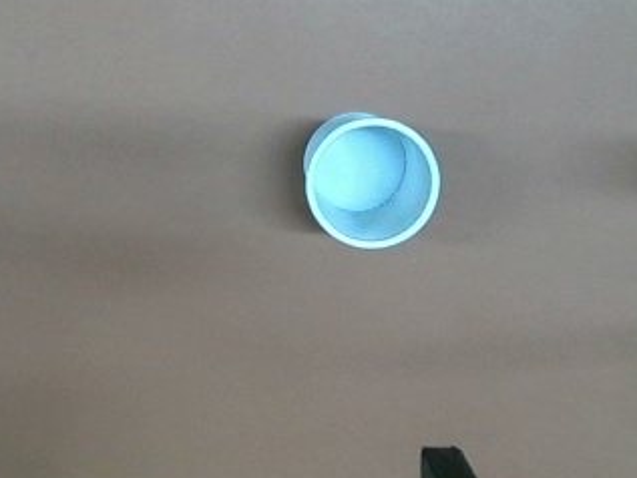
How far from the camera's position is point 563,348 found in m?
0.675

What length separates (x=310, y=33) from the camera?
0.592 m

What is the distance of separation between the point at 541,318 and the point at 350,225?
19.2 centimetres

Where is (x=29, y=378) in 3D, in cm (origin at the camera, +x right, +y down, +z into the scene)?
(-24.8, 12.0, 65.6)

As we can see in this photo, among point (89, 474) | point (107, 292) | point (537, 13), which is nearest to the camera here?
point (537, 13)

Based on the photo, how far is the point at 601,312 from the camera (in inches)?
26.31

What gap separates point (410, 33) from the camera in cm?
59.7

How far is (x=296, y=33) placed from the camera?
23.28 inches

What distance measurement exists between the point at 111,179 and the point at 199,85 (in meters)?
0.105

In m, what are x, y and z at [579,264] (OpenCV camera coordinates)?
(0.210, 0.019, 0.656)

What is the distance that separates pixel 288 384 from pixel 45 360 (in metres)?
0.208

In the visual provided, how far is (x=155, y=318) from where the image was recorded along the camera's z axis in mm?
647

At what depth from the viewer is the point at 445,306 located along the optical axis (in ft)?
2.162

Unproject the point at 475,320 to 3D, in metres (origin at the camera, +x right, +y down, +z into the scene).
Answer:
(0.127, 0.066, 0.664)

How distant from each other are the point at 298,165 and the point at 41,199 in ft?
0.691

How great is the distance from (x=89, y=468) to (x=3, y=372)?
4.51 inches

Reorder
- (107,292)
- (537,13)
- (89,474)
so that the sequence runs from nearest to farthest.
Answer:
(537,13)
(107,292)
(89,474)

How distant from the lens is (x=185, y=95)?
59.9 cm

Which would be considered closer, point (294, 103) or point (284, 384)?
point (294, 103)

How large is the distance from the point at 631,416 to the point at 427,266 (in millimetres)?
223

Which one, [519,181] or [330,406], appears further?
[330,406]

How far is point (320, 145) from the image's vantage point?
0.521 meters

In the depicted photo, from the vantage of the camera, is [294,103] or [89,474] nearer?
[294,103]
